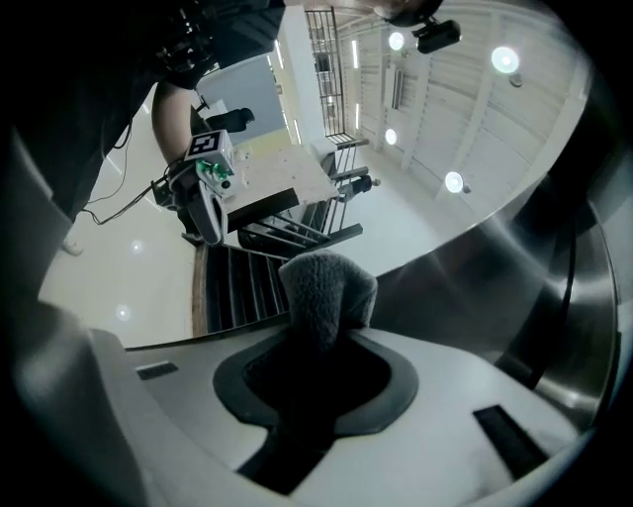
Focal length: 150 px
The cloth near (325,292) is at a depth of 3.3 inches.
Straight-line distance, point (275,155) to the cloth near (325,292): 113.6 inches.
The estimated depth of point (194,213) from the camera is 7.1 inches.
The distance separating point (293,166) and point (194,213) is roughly 88.4 inches.
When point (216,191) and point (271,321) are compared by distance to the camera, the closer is point (271,321).
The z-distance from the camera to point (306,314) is 3.3 inches.
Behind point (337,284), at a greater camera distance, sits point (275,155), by 87.9 inches.
